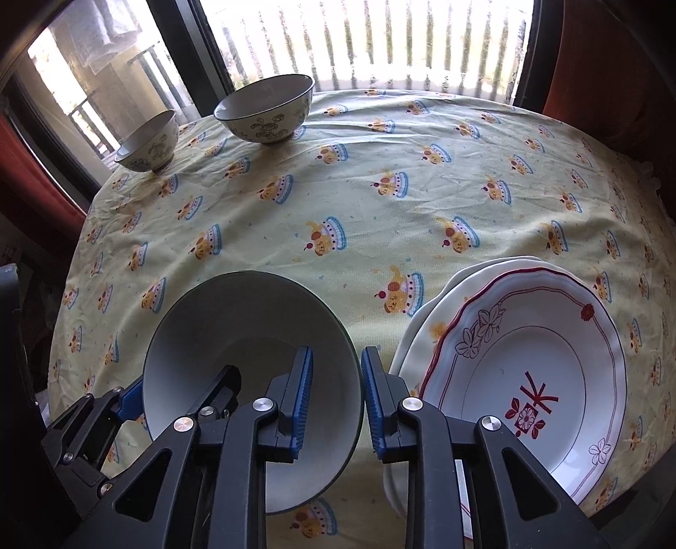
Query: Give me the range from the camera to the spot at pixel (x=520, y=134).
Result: About 25.8cm.
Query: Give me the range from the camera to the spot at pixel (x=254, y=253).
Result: About 22.2cm.
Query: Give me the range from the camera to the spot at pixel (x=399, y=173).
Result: About 23.9cm.
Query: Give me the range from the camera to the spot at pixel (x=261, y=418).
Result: About 7.2cm.
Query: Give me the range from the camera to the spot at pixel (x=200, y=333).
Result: About 14.2cm.
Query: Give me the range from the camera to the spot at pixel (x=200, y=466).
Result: About 6.1cm.
